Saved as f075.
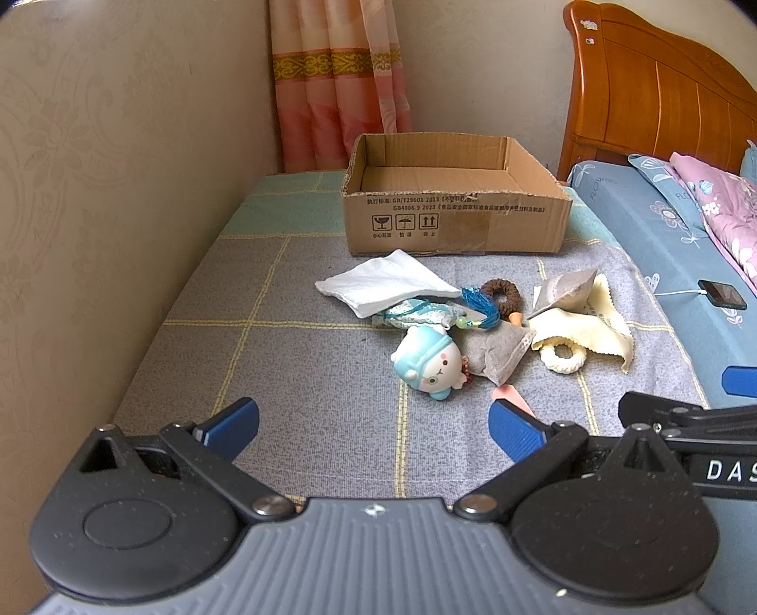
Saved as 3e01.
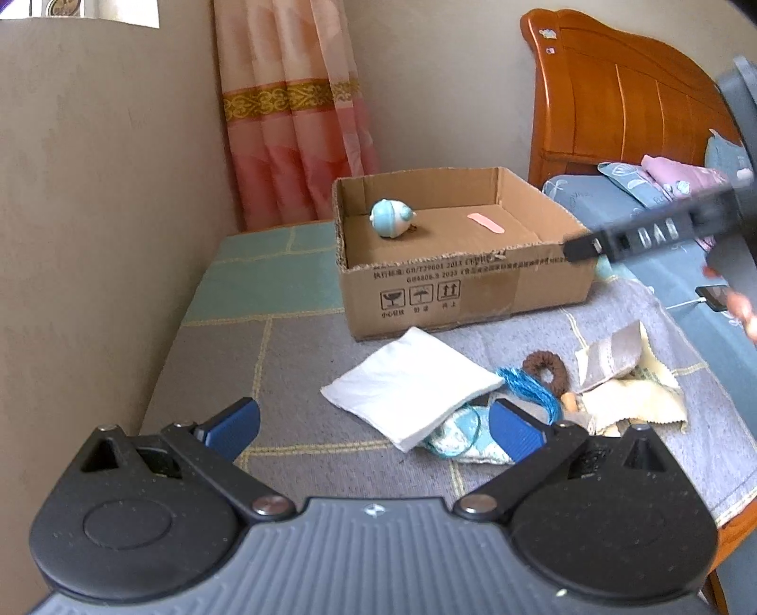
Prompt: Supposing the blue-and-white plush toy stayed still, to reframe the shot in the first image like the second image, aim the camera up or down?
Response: down

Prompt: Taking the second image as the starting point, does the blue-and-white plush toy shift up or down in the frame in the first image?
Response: down

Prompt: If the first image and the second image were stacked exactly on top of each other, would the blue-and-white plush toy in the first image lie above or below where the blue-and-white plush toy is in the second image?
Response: below

